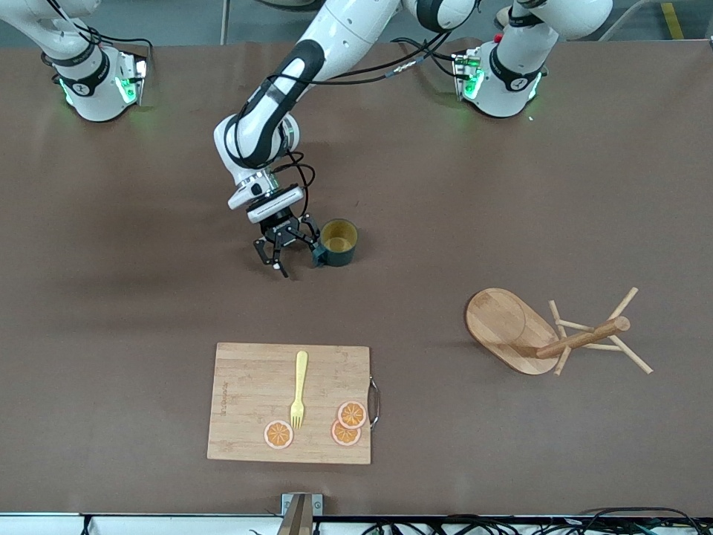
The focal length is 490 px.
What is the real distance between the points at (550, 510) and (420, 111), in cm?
96.1
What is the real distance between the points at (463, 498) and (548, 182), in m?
0.765
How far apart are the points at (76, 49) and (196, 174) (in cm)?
37.4
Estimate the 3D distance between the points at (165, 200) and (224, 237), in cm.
18.0
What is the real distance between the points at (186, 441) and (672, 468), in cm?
97.4
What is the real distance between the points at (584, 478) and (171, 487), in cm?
82.3
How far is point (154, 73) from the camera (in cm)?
134.3
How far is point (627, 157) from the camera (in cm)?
123.1
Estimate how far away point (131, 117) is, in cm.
129.4
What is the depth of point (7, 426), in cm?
102.5
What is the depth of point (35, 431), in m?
1.021
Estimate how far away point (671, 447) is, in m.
0.982
